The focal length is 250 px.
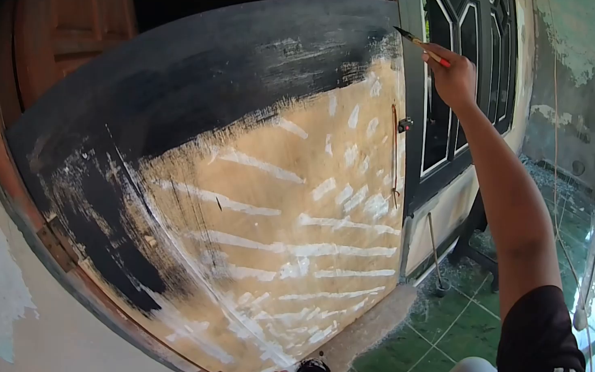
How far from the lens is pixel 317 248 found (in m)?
0.614

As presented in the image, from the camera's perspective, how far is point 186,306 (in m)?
0.464

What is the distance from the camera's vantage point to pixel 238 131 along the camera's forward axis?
0.399m

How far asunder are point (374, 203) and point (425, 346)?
0.709m

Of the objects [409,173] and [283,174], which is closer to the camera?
[283,174]

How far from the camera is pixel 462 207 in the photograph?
1.114 metres

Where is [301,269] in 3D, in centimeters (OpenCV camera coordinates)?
(0.7, 21.3, 61.4)

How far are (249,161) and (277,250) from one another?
0.730ft

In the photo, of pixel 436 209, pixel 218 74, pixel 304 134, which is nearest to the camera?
pixel 218 74

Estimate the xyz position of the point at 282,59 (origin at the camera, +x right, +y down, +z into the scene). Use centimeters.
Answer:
(-3.0, -21.4, 38.3)

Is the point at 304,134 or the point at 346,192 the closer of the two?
the point at 304,134

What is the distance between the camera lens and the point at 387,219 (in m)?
0.747

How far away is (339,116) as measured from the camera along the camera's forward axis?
1.620ft

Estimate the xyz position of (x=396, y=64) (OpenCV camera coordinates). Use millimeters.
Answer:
(227, -297, 516)

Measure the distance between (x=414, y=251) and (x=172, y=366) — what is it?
1.007 m

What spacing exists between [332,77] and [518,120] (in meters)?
1.983

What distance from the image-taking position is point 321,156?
51.3cm

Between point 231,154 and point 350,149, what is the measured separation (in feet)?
0.879

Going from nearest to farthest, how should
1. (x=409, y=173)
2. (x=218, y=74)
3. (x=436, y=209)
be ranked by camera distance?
(x=218, y=74) → (x=409, y=173) → (x=436, y=209)

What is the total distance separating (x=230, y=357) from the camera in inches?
23.64

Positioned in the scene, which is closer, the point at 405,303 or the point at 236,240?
the point at 236,240

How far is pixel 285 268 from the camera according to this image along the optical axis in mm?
585

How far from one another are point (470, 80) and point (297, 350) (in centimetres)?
97.6
